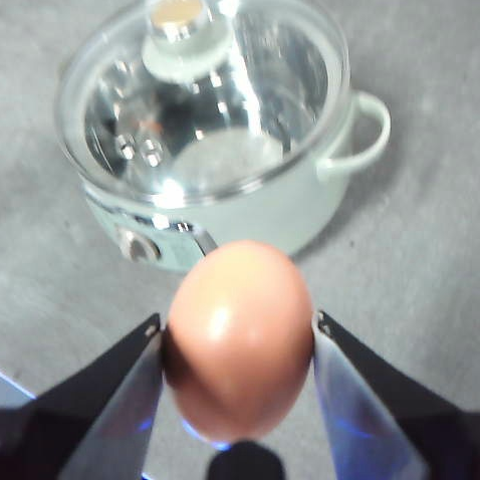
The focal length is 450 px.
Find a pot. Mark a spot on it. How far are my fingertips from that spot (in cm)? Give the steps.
Where the fingertips would meet: at (238, 325), depth ≈ 13.4 cm
Pot: at (251, 214), depth ≈ 32.7 cm
Forward = object depth - fingertip depth = 32.7 - 13.4 = 19.3 cm
Right of the fingertips ≈ 0.9 cm
Down from the fingertips ≈ -4.3 cm
Total distance = √(forward² + right² + down²) = √(19.3² + 0.9² + (-4.3)²) = 19.8 cm
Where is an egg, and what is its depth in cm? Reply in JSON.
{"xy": [237, 337], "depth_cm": 10.9}
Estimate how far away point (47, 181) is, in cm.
52.9
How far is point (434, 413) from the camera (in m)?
0.080
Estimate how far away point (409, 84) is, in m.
0.510
